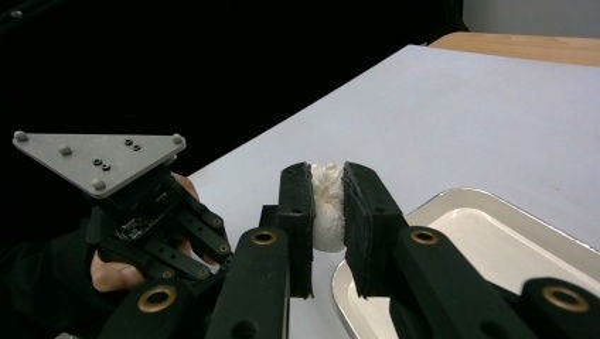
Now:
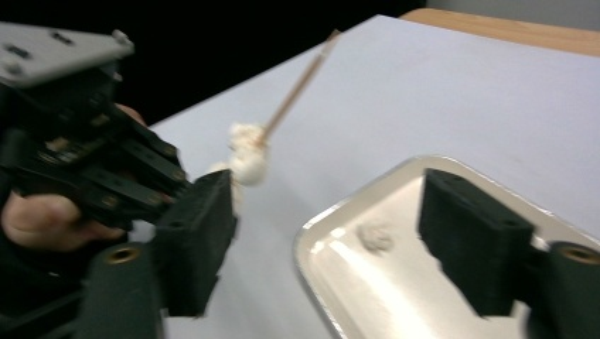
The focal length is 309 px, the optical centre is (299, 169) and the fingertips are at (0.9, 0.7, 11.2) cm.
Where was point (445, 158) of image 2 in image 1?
[476, 191]
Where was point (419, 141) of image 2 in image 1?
[451, 173]
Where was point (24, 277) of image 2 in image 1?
[104, 309]
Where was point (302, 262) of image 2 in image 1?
[337, 296]
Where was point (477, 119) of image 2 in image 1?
[512, 147]
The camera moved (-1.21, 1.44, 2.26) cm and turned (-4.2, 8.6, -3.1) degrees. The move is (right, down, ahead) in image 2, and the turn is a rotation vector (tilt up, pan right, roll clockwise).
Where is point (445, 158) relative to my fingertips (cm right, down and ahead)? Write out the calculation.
Same point in image 1: (476, 191)
Lens distortion: small
Corrected for the turn = (476, 191) rotated by (4.2, -8.6, 3.1) degrees = (418, 175)
Disparity in x = 418 - 445 = -27 px
Pixels from centre = 418 - 299 = 119 px
Depth = (focal length * move right - pixels from centre * move ahead) / disparity = (309 * (-1.21) - 119 * 2.26) / (-27) = (-373.89 - 268.94) / (-27) = -642.83 / (-27) = 23.8 cm
Right of the camera = (x - centre x) * depth / focal length = (445 - 299) * 23.8 / 309 = 11.2 cm
Down from the camera = (y - centre y) * depth / focal length = (158 - 169) * 23.8 / 309 = -0.8 cm
Offset = (right, down, depth) - fingertips = (11.2, -0.8, 23.8) - (0.9, 0.7, 11.2) = (10.3, -1.5, 12.6) cm
Is that point where the fingertips would close? no
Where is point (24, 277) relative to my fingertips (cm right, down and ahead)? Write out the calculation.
Same point in image 1: (104, 309)
Lens distortion: small
Corrected for the turn = (104, 309) rotated by (4.2, -8.6, 3.1) degrees = (32, 284)
Disparity in x = 32 - 24 = 8 px, too small to triangulate
Depth by eye ~ 21.7 cm
Right of the camera ~ -19.5 cm
Down from the camera ~ 7.7 cm
Offset = (right, down, depth) - fingertips = (-19.5, 7.7, 21.7) - (0.9, 0.7, 11.2) = (-20.4, 7.0, 10.5) cm
Is that point where the fingertips would close? no
